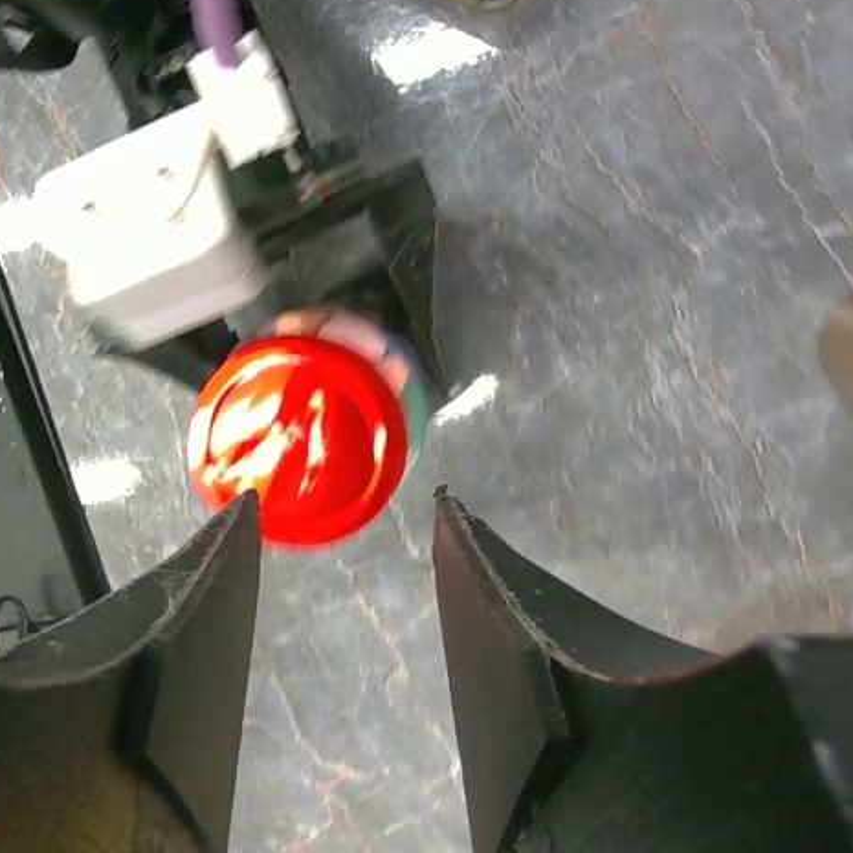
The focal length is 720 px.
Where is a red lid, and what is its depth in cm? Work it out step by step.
Pixel: (296, 422)
Edge pixels: (206, 386), (393, 492)
Apparent size = √((393 − 206)² + (492 − 386)²) = 215 px
Actual size ≈ 6.1 cm
Depth = focal length × actual size / apparent size = 720 × 6.1 / 215 = 20.4 cm
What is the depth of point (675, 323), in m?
0.29
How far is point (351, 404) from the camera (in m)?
0.20
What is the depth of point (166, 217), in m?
0.17
